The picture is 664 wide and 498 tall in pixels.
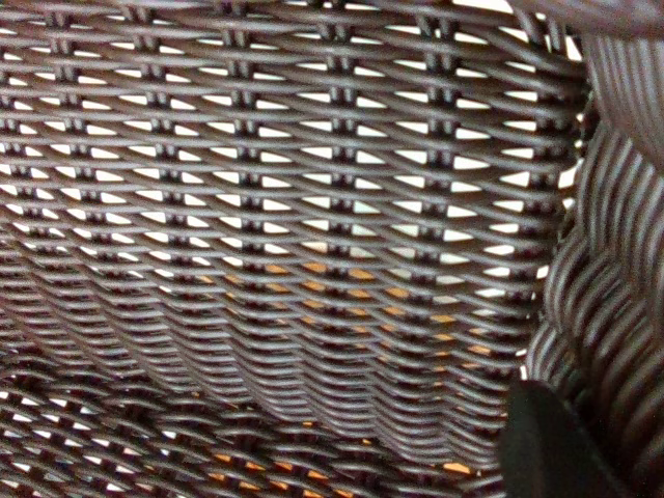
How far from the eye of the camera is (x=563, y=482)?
3.47 inches

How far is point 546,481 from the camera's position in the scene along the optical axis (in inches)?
3.48

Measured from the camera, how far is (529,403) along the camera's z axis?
11.1cm

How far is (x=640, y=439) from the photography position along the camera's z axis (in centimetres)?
11.0

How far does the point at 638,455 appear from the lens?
111 millimetres

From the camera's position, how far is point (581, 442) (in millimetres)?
99

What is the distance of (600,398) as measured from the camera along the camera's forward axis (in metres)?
0.12

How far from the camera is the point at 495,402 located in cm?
18.9
